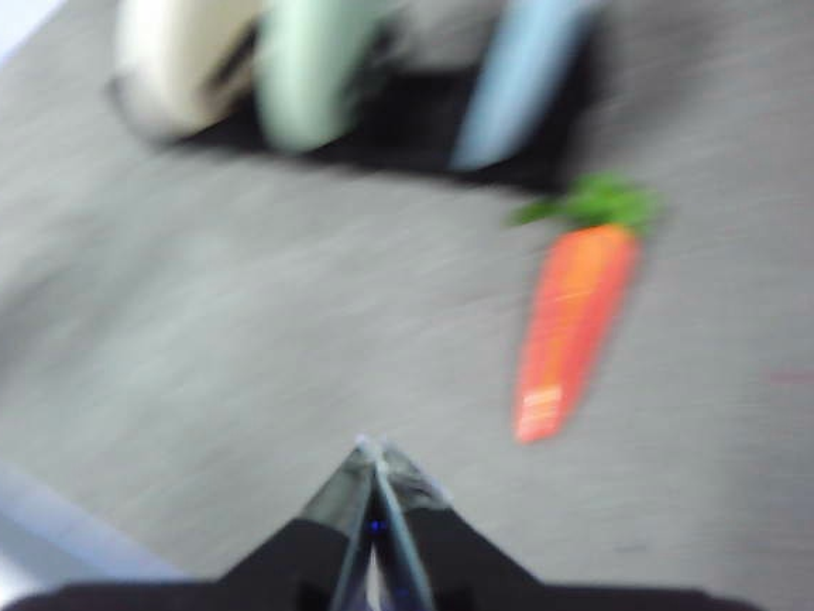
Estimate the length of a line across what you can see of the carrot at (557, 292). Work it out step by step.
Physical size ≈ 16.0 cm
Edges: (512, 407), (603, 176)
Size in pixels = sqrt((603 - 512)^2 + (407 - 176)^2) = 248 px
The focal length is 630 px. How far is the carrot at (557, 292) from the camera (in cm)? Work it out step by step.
Distance from the camera = focal length * physical size / size in pixels = 630 * 16.0 / 248 = 40.6 cm
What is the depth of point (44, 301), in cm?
55.8
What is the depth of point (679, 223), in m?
0.42
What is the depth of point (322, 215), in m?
0.52
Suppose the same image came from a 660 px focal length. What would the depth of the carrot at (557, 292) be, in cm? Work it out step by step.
Distance from the camera = focal length * physical size / size in pixels = 660 * 16.0 / 248 = 42.6 cm
